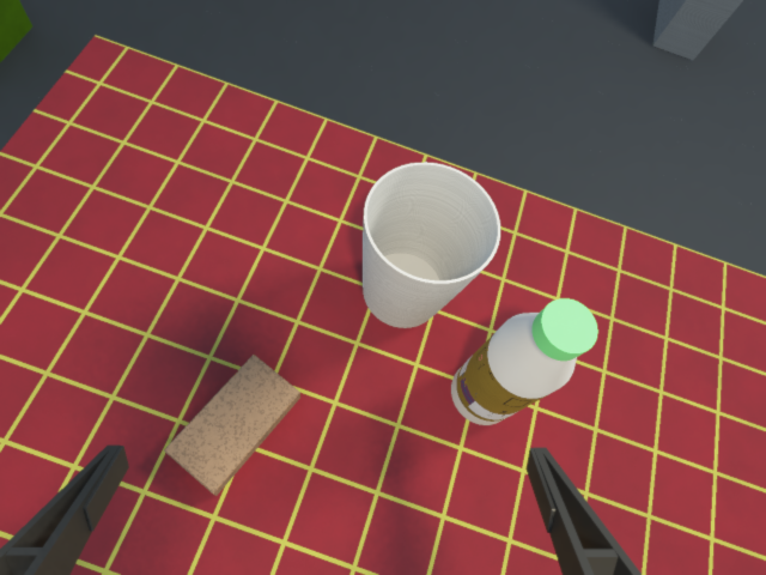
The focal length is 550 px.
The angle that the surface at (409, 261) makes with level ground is 1 deg.
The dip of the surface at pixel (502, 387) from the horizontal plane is 90 deg.
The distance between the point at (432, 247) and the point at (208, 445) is 8 in.
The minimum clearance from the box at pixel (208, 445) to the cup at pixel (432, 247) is 3 in.
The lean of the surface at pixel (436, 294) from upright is 5 deg.
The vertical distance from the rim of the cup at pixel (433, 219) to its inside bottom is 4 in.
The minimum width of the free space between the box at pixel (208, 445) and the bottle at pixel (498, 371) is 4 in.
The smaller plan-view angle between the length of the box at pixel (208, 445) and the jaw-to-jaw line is 53 deg.
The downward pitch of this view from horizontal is 64 deg.
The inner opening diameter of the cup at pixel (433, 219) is 3 in.
